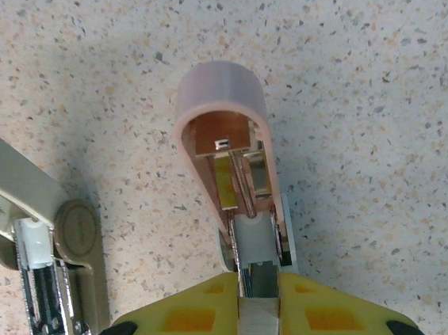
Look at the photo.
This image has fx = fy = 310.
Question: Along the approach axis only, how far from the fingertips to the stapler @ 50,231 (centimeters)?
Answer: 2.4 centimeters

Question: Left or right: where is the stapler @ 50,231 relative to the jaws?
Answer: left

Question: Up or down from the gripper's aim in the wrist cam: how far to the stapler @ 50,231 (centimeters)?
Answer: up by 0.3 centimeters

